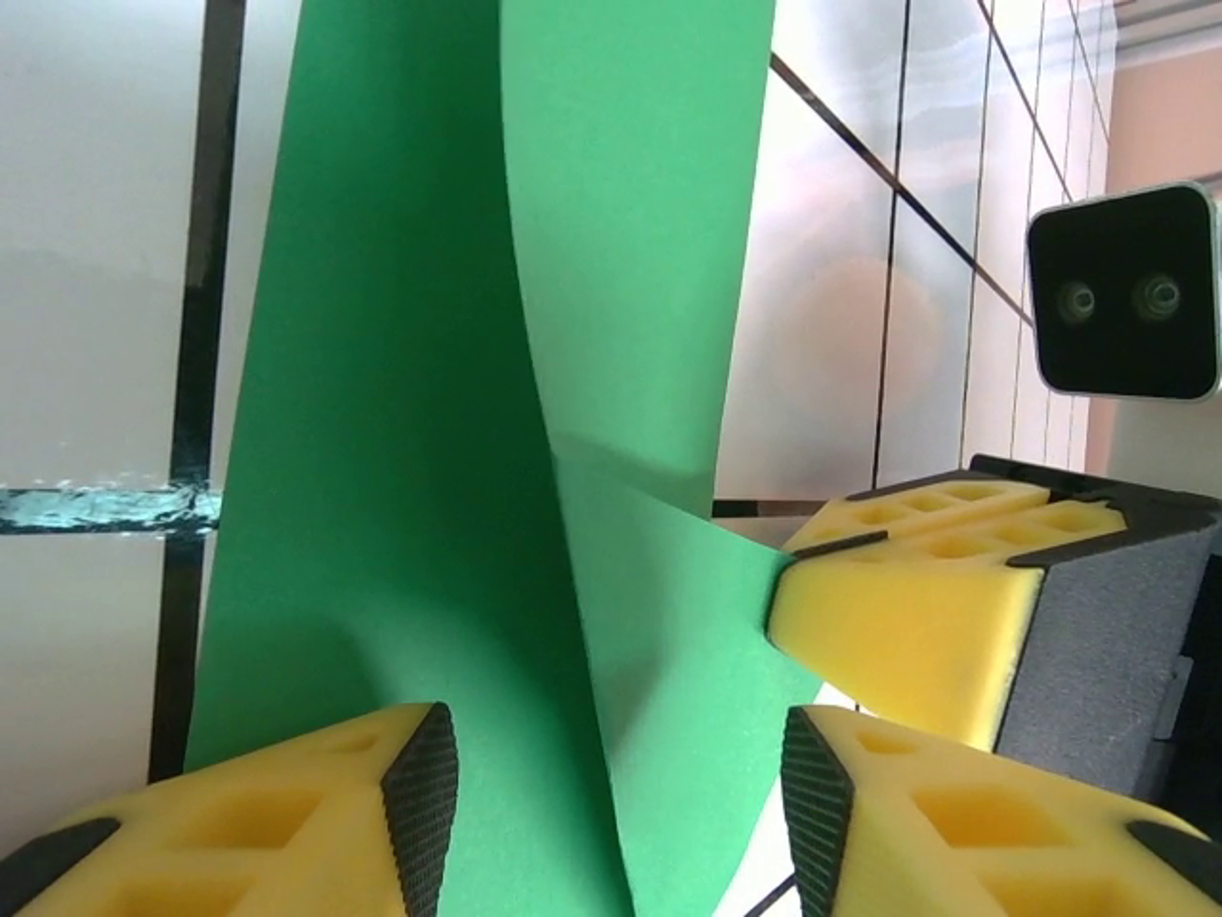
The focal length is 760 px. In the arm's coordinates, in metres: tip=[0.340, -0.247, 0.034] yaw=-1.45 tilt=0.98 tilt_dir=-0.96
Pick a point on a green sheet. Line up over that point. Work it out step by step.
Green sheet: at (396, 545)
Going straight down, the gripper lands at: (482, 694)
Error right in the image: about -0.014 m
Error up in the image: about 0.024 m
Image right, in the arm's axes = (cos(yaw), sin(yaw)) = (cos(-1.45), sin(-1.45)) = (0.121, -0.993)
Image up, in the arm's axes = (-sin(yaw), cos(yaw)) = (0.993, 0.121)
Move = error right * image right + error up * image up = -0.014 * (0.121, -0.993) + 0.024 * (0.993, 0.121) = (0.022, 0.017) m
New position = tip + move = (0.340, -0.247) + (0.022, 0.017) = (0.362, -0.230) m
Distance to move = sqrt(0.022^2 + 0.017^2) = 0.028 m
Lined up before the move (within 0.02 m)? 0.028 >= 0.02, so no
